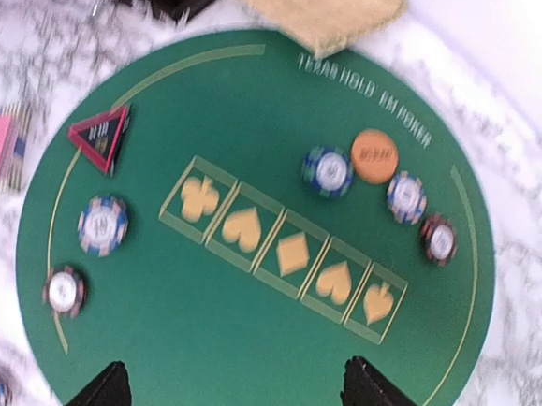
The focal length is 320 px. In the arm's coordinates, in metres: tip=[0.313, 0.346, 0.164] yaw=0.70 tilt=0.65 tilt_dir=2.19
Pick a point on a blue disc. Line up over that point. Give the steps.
Blue disc: at (327, 169)
Where the gripper would land: (225, 319)
Error right in the picture ≈ 0.088 m
Error up in the picture ≈ 0.121 m
Picture right, in the arm's axes = (cos(yaw), sin(yaw)) = (cos(0.70), sin(0.70)) = (0.765, 0.644)
Picture up, in the arm's axes = (-sin(yaw), cos(yaw)) = (-0.644, 0.765)
Move = error right × picture right + error up × picture up = 0.088 × (0.765, 0.644) + 0.121 × (-0.644, 0.765) = (-0.011, 0.149) m
Goal = tip + move = (0.313, 0.346) + (-0.011, 0.149) = (0.302, 0.495) m
Length of the move = √((-0.011)² + 0.149²) = 0.149 m
Lined up before moving (within 0.02 m)? 0.149 ≥ 0.02, so no
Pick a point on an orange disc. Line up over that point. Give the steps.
Orange disc: at (374, 152)
Where the gripper would land: (225, 319)
Error right in the picture ≈ 0.143 m
Error up in the picture ≈ 0.144 m
Picture right, in the arm's axes = (cos(yaw), sin(yaw)) = (cos(0.70), sin(0.70)) = (0.765, 0.644)
Picture up, in the arm's axes = (-sin(yaw), cos(yaw)) = (-0.644, 0.765)
Move = error right × picture right + error up × picture up = 0.143 × (0.765, 0.644) + 0.144 × (-0.644, 0.765) = (0.017, 0.202) m
Goal = tip + move = (0.313, 0.346) + (0.017, 0.202) = (0.330, 0.548) m
Length of the move = √(0.017² + 0.202²) = 0.203 m
Lined up before moving (within 0.02 m)? 0.203 ≥ 0.02, so no
